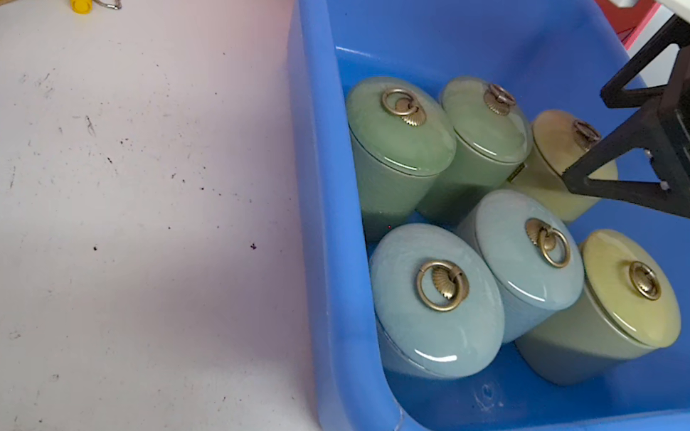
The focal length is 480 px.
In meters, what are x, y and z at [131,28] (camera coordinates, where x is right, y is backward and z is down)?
(-0.168, -0.386, -0.139)

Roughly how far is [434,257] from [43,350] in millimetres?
204

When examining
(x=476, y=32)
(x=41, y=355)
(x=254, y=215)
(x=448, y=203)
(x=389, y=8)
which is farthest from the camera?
(x=476, y=32)

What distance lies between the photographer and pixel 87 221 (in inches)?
11.55

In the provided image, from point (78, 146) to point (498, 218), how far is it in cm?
27.1

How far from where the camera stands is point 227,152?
357mm

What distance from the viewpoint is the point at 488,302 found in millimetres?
247

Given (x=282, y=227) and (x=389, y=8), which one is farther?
(x=389, y=8)

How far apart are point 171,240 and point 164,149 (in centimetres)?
6.7

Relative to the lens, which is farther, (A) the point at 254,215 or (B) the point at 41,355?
(A) the point at 254,215

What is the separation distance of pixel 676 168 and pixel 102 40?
15.71 inches

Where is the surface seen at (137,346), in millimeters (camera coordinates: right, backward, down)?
(-112, -267, 67)

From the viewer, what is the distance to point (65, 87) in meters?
0.337

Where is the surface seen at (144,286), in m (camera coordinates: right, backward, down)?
(-0.116, -0.285, 0.038)

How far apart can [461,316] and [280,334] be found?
12.0 cm

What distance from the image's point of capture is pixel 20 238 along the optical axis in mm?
275

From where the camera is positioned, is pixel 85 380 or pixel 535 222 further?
pixel 535 222

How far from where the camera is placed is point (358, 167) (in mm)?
300

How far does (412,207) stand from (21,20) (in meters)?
0.306

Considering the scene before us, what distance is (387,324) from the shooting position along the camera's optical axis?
0.225m

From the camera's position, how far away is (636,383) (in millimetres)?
351

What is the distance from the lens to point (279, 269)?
322 mm

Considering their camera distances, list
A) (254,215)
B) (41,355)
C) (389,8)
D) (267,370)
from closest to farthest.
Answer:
1. (41,355)
2. (267,370)
3. (254,215)
4. (389,8)
